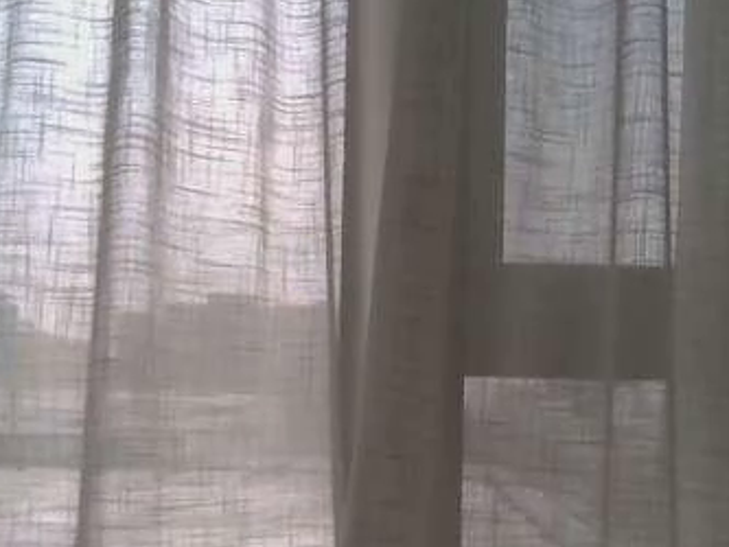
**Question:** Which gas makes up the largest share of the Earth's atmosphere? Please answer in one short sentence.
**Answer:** Nitrogen makes up the largest share of the Earth's atmosphere.

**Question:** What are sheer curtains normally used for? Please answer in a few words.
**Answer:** Softening daylight and providing privacy

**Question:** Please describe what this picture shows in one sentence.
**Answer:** Sheer, pale curtains with a woven texture hang in front of a window, with daylight and blurred shapes of the outdoors visible through them.

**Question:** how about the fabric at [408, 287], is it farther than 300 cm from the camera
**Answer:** Yes.

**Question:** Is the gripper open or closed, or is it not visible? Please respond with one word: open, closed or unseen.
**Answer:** Unseen

